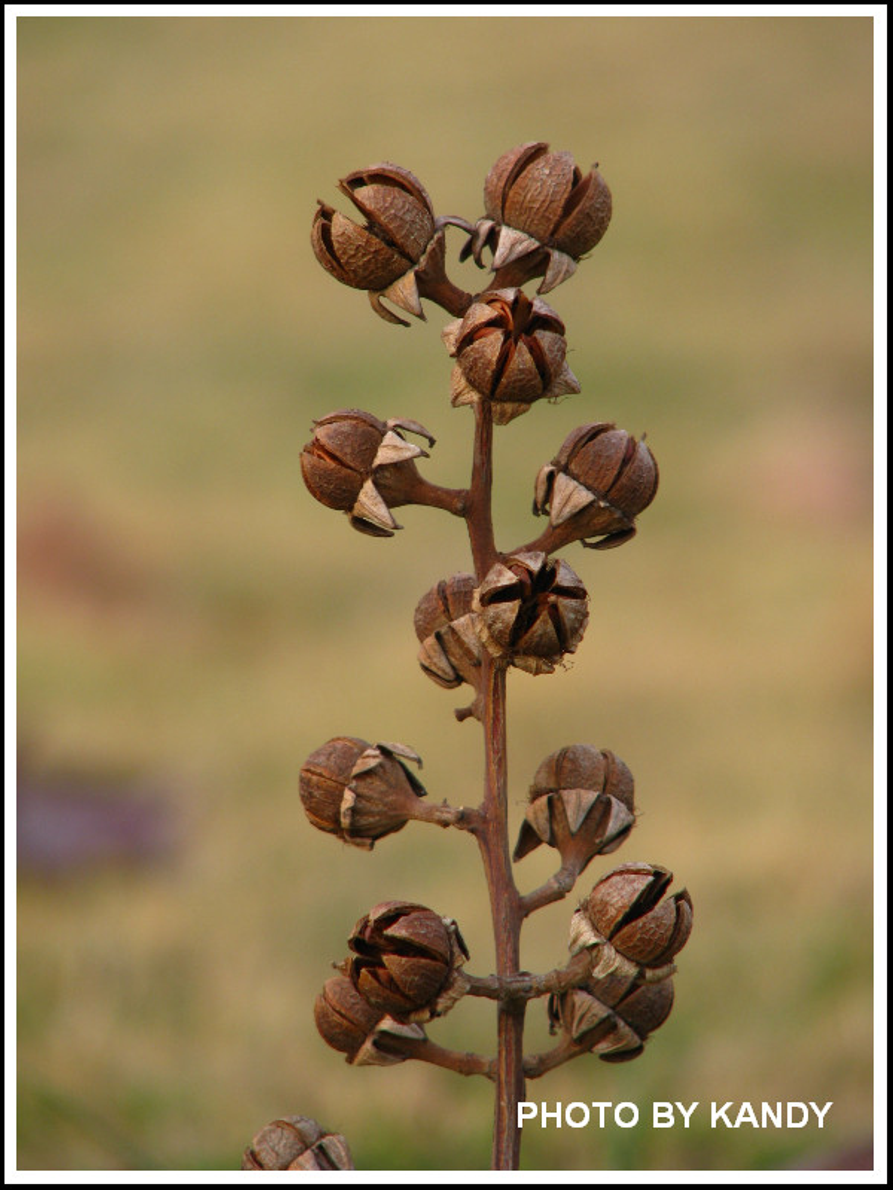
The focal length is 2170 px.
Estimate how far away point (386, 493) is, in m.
0.20
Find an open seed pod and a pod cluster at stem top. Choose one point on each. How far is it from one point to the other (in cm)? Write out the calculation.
Open seed pod: pixel (378, 237), depth ≈ 19.5 cm
Pod cluster at stem top: pixel (482, 625), depth ≈ 18.9 cm
Difference across the image ≈ 3.6 cm
Depth difference = 19.5 - 18.9 = 0.6 cm
Straight-line distance = √(difference across the image² + depth difference²) = √(3.6² + 0.6²) = 3.6 cm
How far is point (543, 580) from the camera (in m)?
0.19
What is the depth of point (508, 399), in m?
0.19
